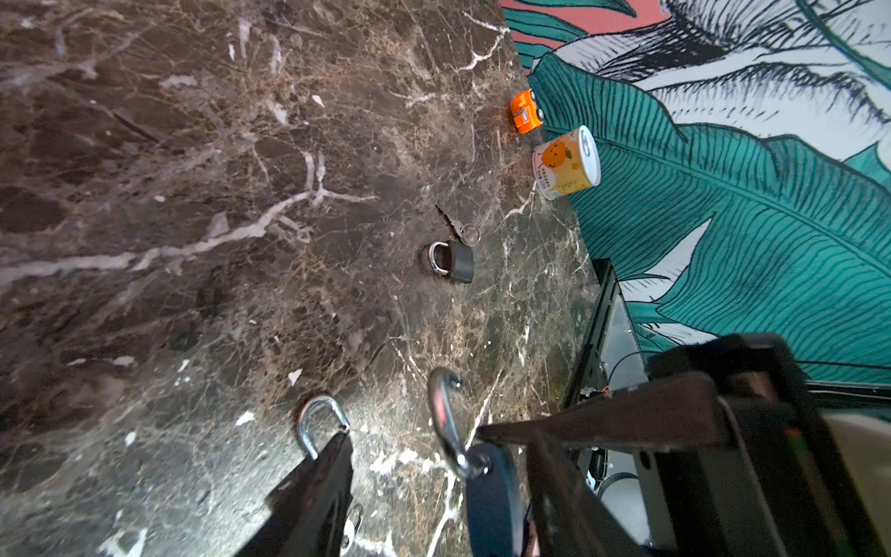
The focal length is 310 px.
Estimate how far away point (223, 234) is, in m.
0.159
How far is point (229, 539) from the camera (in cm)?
14.3
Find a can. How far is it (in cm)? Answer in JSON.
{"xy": [564, 159], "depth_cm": 39.8}
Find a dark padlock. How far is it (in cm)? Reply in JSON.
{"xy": [459, 254], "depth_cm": 26.9}
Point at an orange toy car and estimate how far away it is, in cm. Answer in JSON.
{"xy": [527, 113], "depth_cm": 38.8}
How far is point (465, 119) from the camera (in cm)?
32.7
